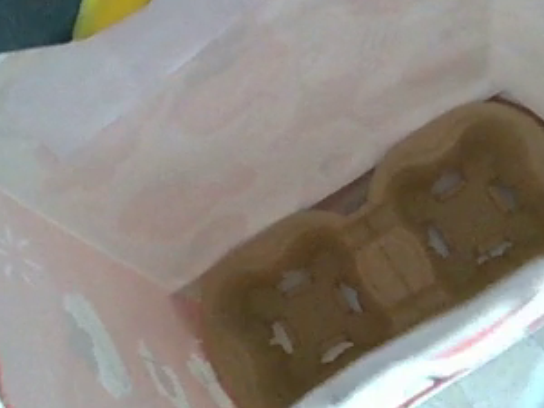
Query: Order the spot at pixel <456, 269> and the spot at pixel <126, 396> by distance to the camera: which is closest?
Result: The spot at pixel <126, 396>
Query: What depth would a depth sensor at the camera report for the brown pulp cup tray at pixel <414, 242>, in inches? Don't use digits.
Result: Fifteen inches
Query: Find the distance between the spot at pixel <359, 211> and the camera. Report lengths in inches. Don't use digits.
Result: Sixteen inches
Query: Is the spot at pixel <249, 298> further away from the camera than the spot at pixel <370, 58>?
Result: Yes
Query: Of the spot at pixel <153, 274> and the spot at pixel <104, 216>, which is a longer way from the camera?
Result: The spot at pixel <153, 274>
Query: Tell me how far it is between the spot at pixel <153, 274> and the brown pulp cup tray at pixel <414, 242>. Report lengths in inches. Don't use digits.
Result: Six inches
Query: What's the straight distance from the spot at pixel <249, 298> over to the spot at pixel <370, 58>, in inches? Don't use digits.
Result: Six inches
